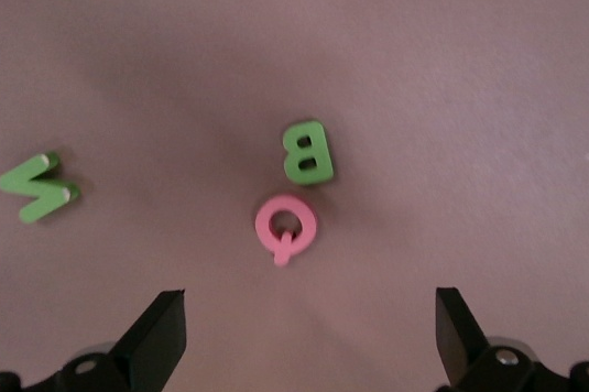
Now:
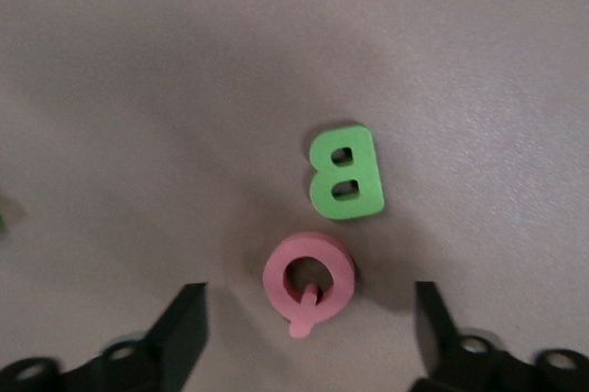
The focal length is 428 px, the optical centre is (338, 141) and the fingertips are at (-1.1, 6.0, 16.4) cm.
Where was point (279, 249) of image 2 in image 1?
[265, 205]
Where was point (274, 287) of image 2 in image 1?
[263, 231]
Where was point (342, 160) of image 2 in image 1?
[304, 144]
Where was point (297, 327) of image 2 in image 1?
[279, 258]
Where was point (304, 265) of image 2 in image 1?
[282, 214]
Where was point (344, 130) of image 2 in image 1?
[304, 125]
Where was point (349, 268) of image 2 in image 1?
[312, 217]
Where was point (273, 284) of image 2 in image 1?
[262, 229]
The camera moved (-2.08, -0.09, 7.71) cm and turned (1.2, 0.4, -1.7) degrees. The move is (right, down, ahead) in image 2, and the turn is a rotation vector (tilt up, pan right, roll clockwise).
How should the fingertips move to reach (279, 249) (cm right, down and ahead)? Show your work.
Same point in image 1: (265, 205)
Lens distortion: small
Without the rotation = (265, 205) rotated by (-1.2, -0.4, 1.7) degrees = (260, 212)
Disparity in y = 212 - 249 = -37 px
Pixels from centre = 212 - 141 = 71 px
Depth = (focal length * move down - pixels from centre * move ahead) / disparity = (428 * (-0.09) - 71 * 7.71) / (-37) = (-38.52 - 547.41) / (-37) = -585.93 / (-37) = 15.8 cm
Right of the camera = (x - centre x) * depth / focal length = (279 - 338) * 15.8 / 428 = -2.2 cm
Down from the camera = (y - centre y) * depth / focal length = (249 - 141) * 15.8 / 428 = 4.0 cm
Offset = (right, down, depth) - fingertips = (-2.2, 4.0, 15.8) - (-1.1, 6.0, 16.4) = (-1.1, -2.0, -0.6) cm
Between the fingers? no
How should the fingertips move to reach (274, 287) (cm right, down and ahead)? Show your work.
Same point in image 1: (263, 231)
Lens distortion: small
Without the rotation = (263, 231) rotated by (-1.2, -0.4, 1.7) degrees = (257, 238)
Disparity in y = 238 - 287 = -49 px
Pixels from centre = 238 - 141 = 97 px
Depth = (focal length * move down - pixels from centre * move ahead) / disparity = (428 * (-0.09) - 97 * 7.71) / (-49) = (-38.52 - 747.87) / (-49) = -786.39 / (-49) = 16.0 cm
Right of the camera = (x - centre x) * depth / focal length = (274 - 338) * 16.0 / 428 = -2.4 cm
Down from the camera = (y - centre y) * depth / focal length = (287 - 141) * 16.0 / 428 = 5.5 cm
Offset = (right, down, depth) - fingertips = (-2.4, 5.5, 16.0) - (-1.1, 6.0, 16.4) = (-1.3, -0.5, -0.4) cm
Between the fingers? yes
